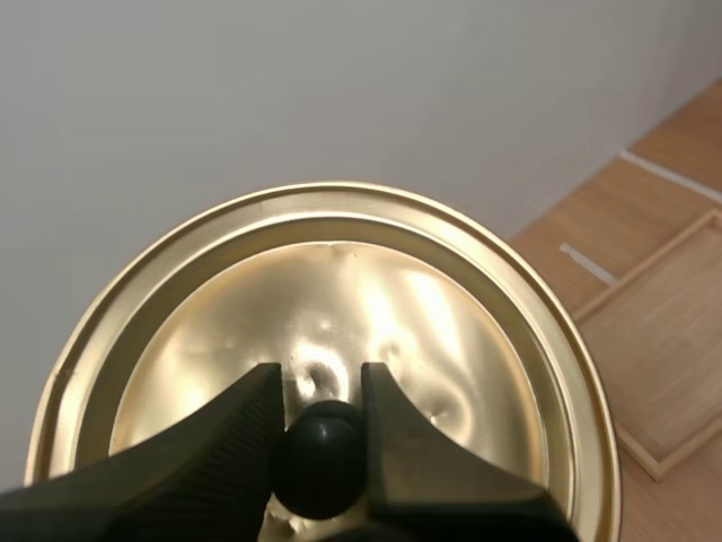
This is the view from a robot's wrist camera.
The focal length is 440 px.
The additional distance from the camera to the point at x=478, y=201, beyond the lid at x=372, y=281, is 384 mm.
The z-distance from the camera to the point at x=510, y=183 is 540 mm.
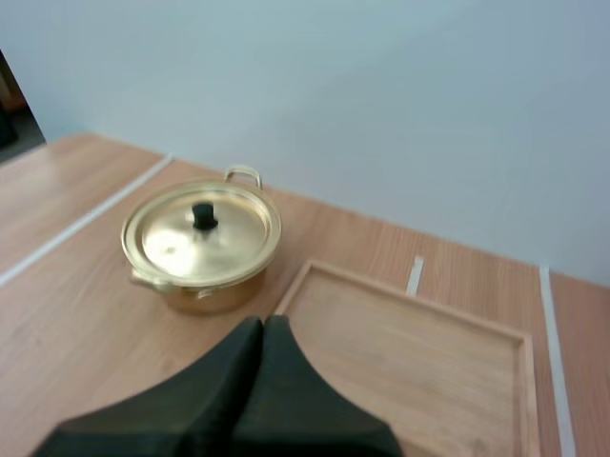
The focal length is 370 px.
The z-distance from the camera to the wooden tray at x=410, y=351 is 386 mm.
